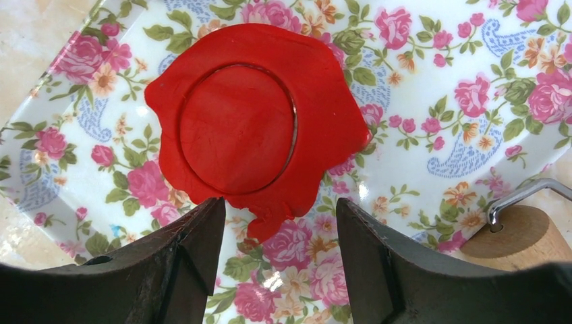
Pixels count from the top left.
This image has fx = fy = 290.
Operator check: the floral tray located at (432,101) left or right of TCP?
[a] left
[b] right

b

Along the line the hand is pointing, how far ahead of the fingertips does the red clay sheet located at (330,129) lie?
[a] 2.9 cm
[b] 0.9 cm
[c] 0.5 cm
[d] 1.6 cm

a

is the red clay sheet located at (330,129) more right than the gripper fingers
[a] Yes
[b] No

a

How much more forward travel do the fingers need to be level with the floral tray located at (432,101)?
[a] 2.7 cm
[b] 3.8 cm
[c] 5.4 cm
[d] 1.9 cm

b

